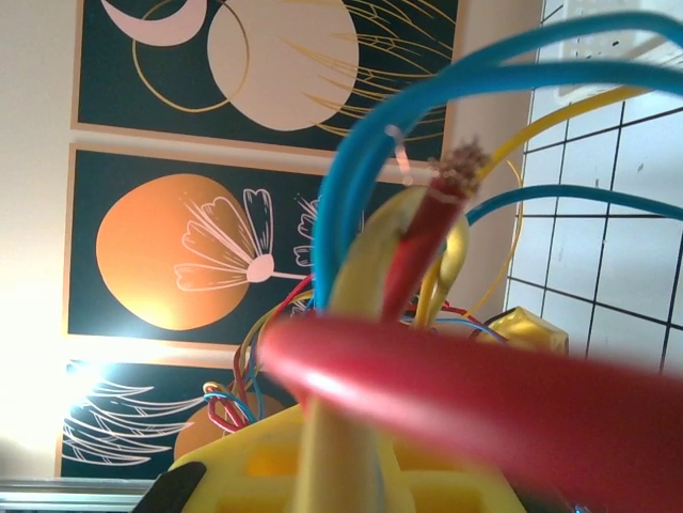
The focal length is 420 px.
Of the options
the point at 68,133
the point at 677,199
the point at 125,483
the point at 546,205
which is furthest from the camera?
the point at 125,483

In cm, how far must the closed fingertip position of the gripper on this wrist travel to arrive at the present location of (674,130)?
46.4

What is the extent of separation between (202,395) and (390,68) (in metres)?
0.651

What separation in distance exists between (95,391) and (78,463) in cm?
13.0

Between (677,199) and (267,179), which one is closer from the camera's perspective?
(677,199)

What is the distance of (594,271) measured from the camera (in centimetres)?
48.8

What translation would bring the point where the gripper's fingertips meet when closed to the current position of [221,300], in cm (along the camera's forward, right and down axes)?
(63.0, -20.8, 3.4)

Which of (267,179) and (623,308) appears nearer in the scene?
(623,308)

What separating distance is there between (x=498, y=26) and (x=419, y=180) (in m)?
0.297

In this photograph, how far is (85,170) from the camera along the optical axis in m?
0.682

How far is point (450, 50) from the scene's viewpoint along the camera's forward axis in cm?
72.3

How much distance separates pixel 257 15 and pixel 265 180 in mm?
269

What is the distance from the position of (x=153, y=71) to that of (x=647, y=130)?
0.692m

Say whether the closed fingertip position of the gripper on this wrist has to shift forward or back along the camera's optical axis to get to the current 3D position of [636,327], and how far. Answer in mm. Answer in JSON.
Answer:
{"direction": "forward", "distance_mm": 328}

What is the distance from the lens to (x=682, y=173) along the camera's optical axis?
38.5 cm

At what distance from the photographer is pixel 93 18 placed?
664mm

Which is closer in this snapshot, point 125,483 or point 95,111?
point 95,111

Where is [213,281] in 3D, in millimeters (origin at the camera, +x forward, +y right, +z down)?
(719, -217, 35)

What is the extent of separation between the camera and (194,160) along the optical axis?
69.9 centimetres

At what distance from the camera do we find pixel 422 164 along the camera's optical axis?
0.736 m

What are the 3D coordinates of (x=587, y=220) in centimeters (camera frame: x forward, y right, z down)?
(50.8, 29.9, -4.9)

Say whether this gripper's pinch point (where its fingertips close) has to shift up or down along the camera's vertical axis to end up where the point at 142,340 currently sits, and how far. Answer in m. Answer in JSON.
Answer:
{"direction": "down", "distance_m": 0.100}

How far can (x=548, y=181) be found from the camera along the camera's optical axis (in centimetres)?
60.1

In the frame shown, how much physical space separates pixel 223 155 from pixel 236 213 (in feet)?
0.321

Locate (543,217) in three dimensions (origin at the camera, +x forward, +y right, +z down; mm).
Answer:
(600, 290, -62)

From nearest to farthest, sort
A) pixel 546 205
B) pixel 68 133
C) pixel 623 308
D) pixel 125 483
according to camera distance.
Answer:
pixel 623 308
pixel 546 205
pixel 68 133
pixel 125 483

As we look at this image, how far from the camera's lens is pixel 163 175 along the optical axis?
27.40 inches
